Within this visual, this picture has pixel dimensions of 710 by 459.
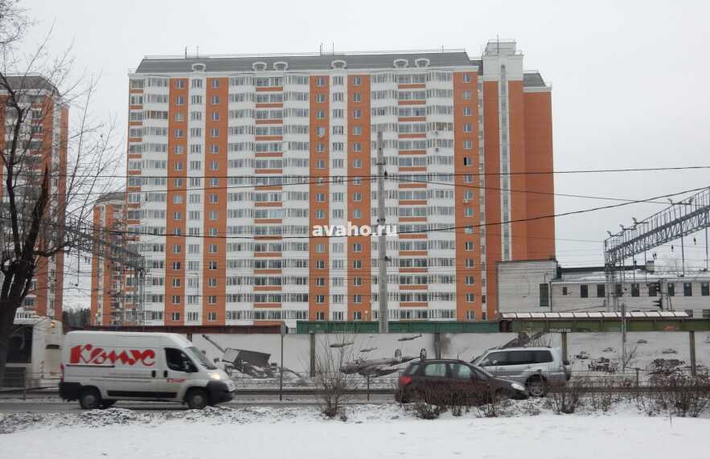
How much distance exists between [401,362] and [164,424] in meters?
21.7

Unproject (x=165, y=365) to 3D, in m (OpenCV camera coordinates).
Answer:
(-5.27, 3.77, 21.36)

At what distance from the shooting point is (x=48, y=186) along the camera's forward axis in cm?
1817

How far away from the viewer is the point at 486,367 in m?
25.0

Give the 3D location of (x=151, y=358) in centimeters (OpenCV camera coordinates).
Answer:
(-568, 359, 2147)

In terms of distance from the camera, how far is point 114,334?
71.4 feet

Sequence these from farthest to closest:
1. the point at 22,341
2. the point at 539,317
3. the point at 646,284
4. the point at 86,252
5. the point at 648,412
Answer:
the point at 646,284, the point at 539,317, the point at 22,341, the point at 86,252, the point at 648,412

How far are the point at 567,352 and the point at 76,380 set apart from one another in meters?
22.8

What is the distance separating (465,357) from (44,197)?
23792 mm

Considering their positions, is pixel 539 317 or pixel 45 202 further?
pixel 539 317

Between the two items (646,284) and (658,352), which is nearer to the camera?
(658,352)

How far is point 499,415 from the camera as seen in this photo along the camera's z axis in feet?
52.6

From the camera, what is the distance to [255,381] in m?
33.7

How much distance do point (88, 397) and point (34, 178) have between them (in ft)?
21.2

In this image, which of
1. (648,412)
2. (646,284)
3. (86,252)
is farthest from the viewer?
(646,284)

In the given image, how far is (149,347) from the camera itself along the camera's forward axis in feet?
70.8

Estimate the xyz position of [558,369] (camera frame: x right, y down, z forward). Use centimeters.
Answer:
(652, 448, 2466)

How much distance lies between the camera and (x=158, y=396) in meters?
21.2

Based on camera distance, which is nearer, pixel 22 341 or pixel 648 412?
pixel 648 412

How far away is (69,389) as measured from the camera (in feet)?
69.5

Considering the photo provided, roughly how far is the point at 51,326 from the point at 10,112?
1663cm

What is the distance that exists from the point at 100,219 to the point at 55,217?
4.13 meters

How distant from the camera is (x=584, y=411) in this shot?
16.2 m
